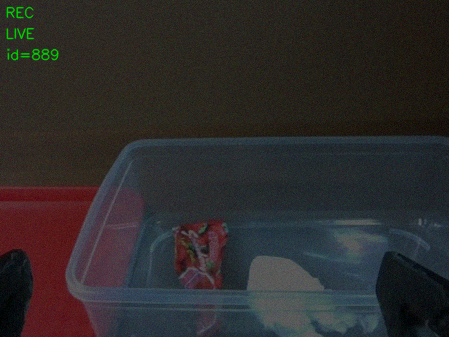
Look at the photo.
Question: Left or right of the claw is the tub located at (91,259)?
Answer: left

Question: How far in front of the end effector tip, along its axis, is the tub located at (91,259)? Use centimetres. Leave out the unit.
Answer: 10.0

